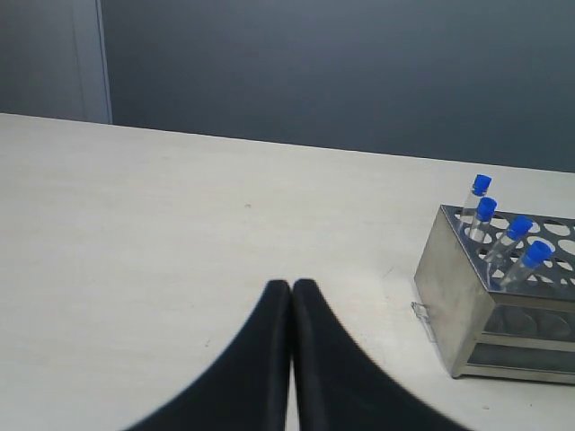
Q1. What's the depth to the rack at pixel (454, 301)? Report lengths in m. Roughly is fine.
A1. about 0.36 metres

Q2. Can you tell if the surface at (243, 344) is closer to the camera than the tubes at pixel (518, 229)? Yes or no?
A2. yes

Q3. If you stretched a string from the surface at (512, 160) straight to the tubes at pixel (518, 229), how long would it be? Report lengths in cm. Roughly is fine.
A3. about 75 centimetres

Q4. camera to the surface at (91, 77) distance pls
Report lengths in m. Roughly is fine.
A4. about 0.94 metres

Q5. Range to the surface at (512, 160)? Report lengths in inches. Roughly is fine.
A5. about 40 inches

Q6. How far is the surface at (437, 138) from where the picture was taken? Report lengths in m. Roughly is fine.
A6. about 1.00 metres

